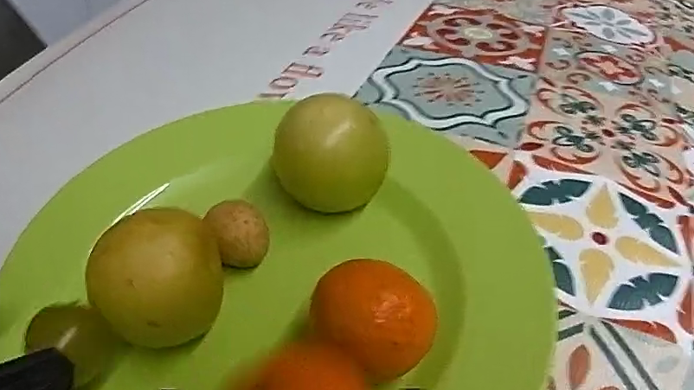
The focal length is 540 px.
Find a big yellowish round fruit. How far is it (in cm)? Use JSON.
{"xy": [153, 278], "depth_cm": 16.3}
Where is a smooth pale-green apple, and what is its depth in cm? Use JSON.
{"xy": [331, 152], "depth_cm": 20.4}
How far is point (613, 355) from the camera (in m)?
0.174
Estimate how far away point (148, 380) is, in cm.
18.5
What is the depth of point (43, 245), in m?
0.219
